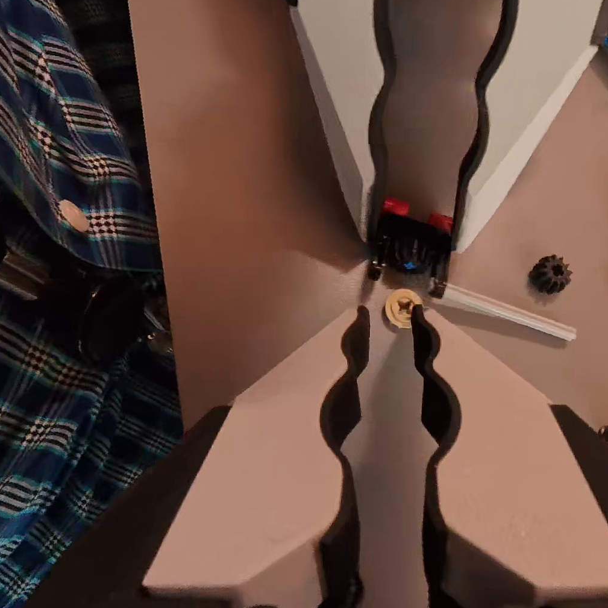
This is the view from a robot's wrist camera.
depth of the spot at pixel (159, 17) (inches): 7.3
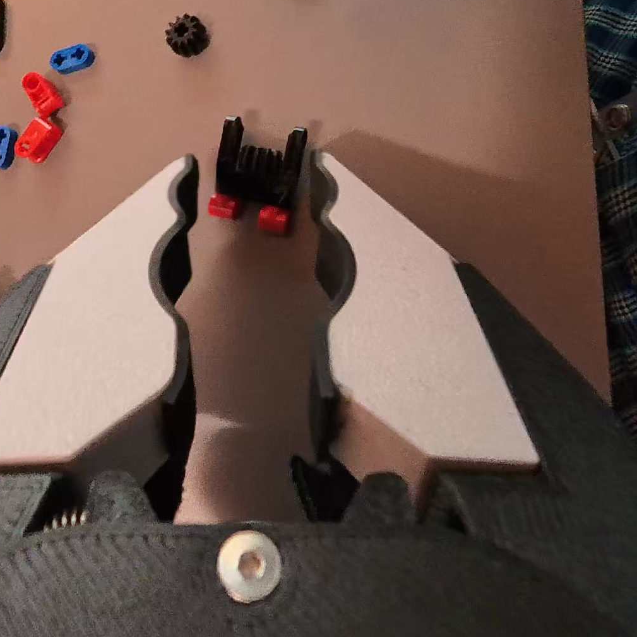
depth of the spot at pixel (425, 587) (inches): 2.2
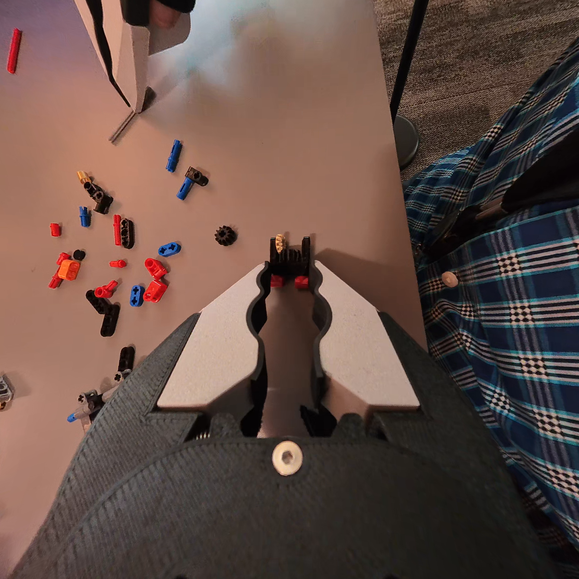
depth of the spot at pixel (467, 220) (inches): 4.8
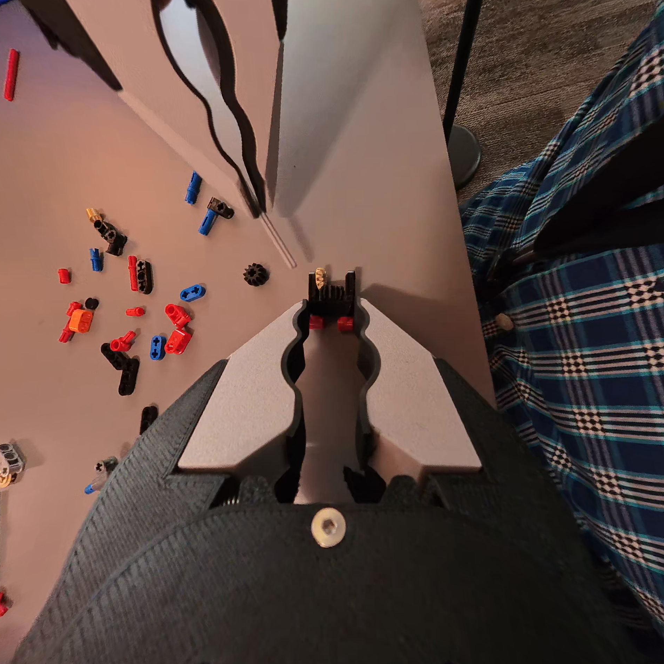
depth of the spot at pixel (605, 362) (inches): 3.7
